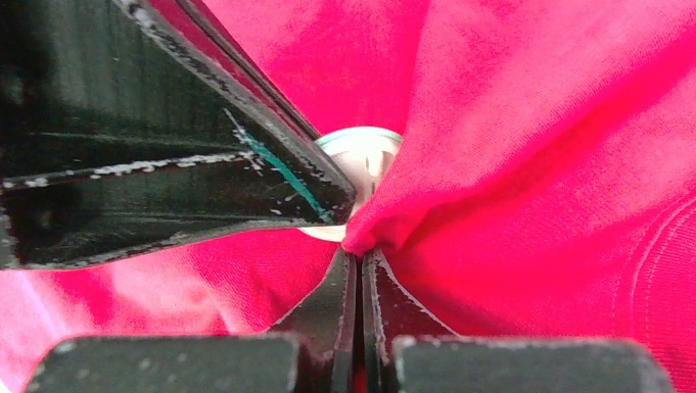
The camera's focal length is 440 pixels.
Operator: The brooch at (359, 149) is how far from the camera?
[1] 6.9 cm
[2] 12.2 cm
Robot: [2] 12.2 cm
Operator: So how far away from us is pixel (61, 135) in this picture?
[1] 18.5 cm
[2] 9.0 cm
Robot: [2] 9.0 cm
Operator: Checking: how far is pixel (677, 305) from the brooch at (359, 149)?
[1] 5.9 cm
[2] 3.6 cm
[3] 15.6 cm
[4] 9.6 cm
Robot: [4] 9.6 cm
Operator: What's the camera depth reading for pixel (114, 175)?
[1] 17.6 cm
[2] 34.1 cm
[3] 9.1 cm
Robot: [3] 9.1 cm
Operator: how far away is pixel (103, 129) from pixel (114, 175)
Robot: 1.0 cm
